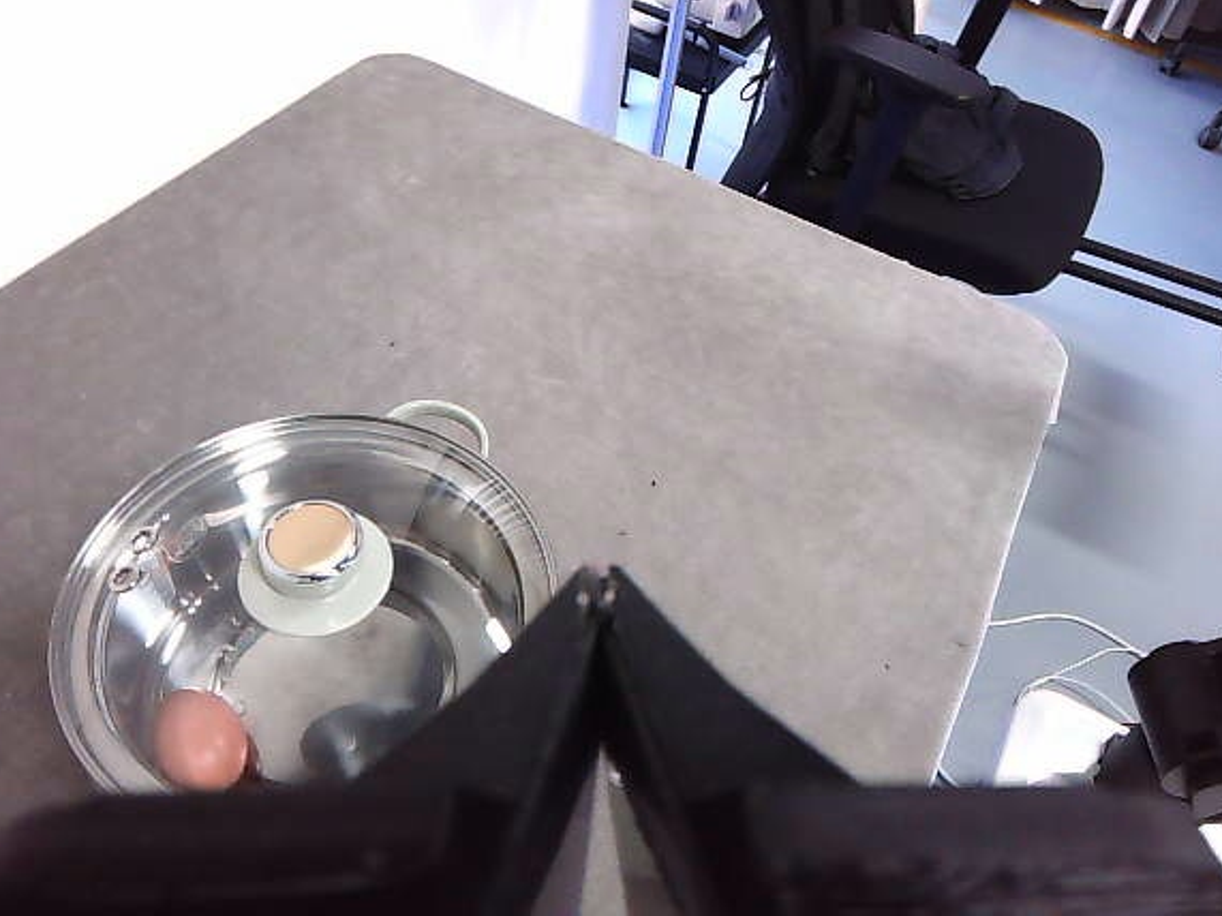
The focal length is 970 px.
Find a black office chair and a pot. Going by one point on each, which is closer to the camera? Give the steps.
Black office chair: pixel (1056, 176), depth ~ 163.6 cm
Pot: pixel (304, 604), depth ~ 44.6 cm
Depths: 44.6 < 163.6
Closer to the camera: pot
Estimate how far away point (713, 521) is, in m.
0.710
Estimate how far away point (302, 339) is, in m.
0.780
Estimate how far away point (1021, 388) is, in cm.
83.5
